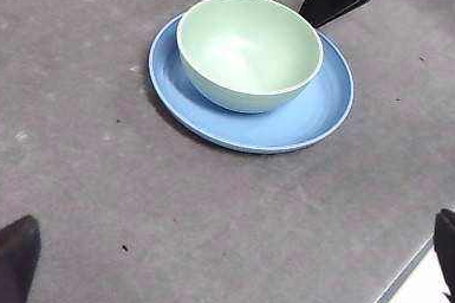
### Check the distance from my fingertips to the green bowl at pixel (249,51). Report lengths in cm. Round it.
About 44 cm.

### What distance is the blue plate at pixel (305,121) from the robot's fingertips, in cm? Round it.
About 39 cm from the blue plate at pixel (305,121).

